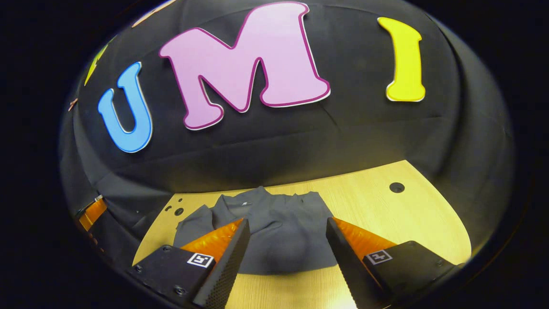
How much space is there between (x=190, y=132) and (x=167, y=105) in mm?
109

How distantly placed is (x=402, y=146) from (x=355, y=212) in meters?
0.32

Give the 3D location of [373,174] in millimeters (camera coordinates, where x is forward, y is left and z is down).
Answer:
(456, -347, 80)

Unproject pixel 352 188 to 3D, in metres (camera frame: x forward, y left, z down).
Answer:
(0.436, -0.250, 0.124)

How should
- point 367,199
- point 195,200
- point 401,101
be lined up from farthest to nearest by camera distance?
point 195,200, point 367,199, point 401,101

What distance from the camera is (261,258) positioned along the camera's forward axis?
0.937ft

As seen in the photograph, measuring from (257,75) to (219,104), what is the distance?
0.11m

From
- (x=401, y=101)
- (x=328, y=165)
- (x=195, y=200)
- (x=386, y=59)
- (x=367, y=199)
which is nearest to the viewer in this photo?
(x=386, y=59)

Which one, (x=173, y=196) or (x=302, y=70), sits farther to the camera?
(x=173, y=196)

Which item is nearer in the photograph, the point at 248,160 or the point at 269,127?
the point at 269,127

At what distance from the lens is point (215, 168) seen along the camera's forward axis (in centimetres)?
47.3

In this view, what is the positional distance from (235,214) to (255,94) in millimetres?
412

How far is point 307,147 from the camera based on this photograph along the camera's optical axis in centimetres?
41.1

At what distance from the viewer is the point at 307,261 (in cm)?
25.5

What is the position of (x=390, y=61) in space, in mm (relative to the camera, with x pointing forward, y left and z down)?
(218, -271, -256)

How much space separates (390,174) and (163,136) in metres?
0.76

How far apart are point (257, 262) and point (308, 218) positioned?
0.610 feet

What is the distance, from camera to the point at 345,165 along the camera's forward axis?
1.546ft

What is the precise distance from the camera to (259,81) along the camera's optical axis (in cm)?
28.2

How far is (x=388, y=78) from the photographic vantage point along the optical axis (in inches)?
9.92

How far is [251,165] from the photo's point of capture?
466 millimetres

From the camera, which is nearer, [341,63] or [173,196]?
[341,63]

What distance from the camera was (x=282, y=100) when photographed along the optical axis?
0.31 m
